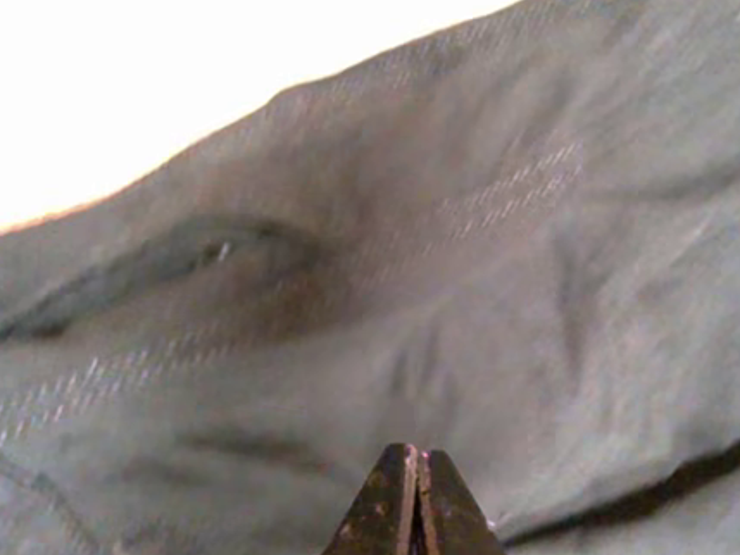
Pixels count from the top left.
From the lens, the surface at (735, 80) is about 19 cm away.
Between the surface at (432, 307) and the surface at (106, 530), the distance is 14 cm.
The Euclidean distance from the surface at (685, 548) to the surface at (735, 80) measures 18 cm.
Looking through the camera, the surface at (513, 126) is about 19 cm away.
